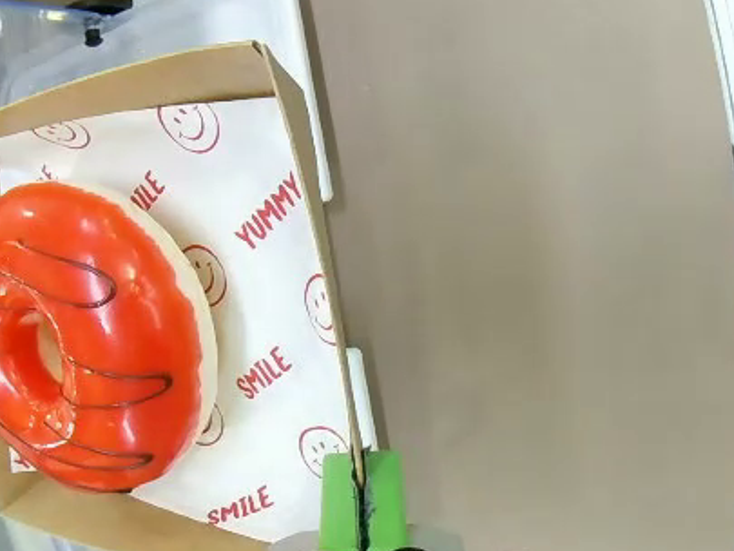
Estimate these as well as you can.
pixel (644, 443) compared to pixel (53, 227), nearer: Pixel (53, 227).
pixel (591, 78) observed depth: 14.7 inches.
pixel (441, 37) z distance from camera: 15.7 inches.
